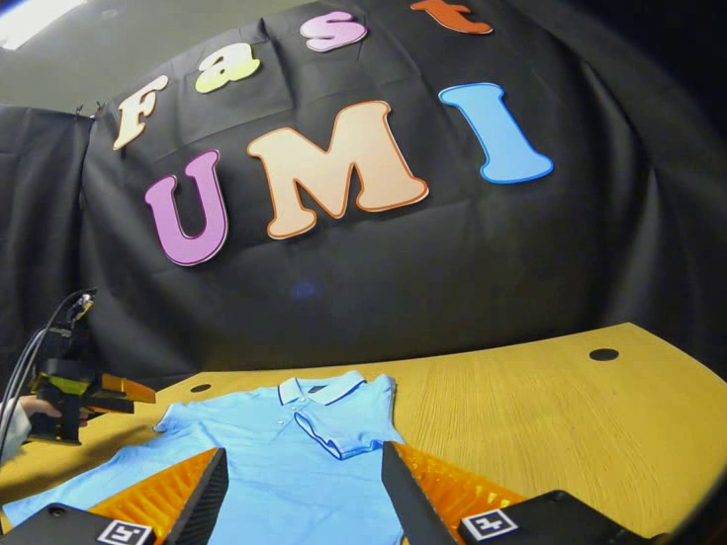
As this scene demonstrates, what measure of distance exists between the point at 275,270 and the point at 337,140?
0.377 metres

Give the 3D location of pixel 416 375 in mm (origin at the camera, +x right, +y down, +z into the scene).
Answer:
(102, 204, 535)

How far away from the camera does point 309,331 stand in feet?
2.325

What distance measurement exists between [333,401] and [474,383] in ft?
0.764

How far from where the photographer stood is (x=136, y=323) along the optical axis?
79.0 cm

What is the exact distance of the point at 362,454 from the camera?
0.995 feet

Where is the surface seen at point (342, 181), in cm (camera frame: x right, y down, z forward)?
(-3.8, -23.0, 67.6)

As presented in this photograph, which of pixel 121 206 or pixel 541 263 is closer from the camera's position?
pixel 541 263

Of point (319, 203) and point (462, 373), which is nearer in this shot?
point (462, 373)

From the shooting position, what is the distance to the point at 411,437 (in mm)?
328

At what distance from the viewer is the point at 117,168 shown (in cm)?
78.4

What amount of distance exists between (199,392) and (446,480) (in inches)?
26.97

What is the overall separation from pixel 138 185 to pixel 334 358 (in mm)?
832

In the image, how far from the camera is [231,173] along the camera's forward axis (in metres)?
0.715

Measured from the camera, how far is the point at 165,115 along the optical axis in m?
0.749

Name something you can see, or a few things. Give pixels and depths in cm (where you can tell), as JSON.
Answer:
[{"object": "cable", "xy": [10, 424]}, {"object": "table", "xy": [558, 424], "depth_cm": 27.5}, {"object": "tabletop", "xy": [603, 354]}, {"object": "light blue polo shirt", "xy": [281, 503], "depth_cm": 21.8}]

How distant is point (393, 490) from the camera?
10.9cm

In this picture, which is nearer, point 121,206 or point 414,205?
point 414,205
